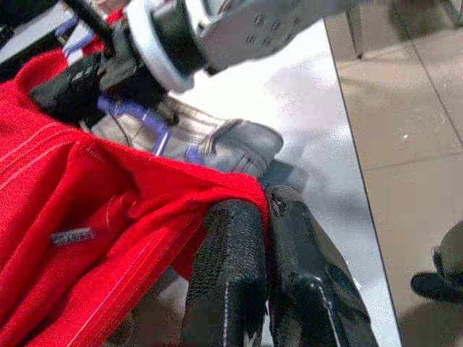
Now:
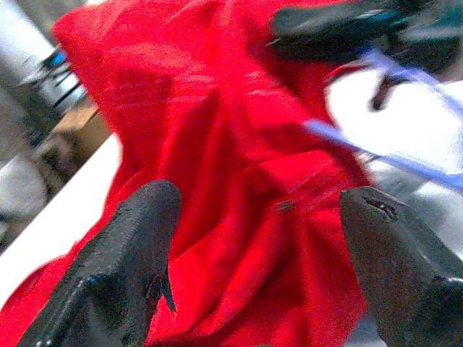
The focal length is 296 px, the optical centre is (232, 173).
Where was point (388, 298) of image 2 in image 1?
on the gripper
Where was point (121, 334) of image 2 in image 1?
on the gripper
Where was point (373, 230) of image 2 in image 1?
on the gripper
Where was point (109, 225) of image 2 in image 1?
on the gripper
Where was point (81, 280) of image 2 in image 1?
on the gripper
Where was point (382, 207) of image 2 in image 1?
on the gripper
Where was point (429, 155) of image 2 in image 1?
[284, 100]
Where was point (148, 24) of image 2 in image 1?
out of view
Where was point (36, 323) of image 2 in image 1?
on the gripper
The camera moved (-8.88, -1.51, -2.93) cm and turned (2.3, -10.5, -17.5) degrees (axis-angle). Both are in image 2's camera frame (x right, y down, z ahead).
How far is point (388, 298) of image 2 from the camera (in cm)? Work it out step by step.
In image 1: it moves with the camera, so can't triangulate
Depth by eye ≈ 7.0 cm
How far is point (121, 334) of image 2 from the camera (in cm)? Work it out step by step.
In image 1: it moves with the camera, so can't triangulate
Depth by eye ≈ 6.4 cm
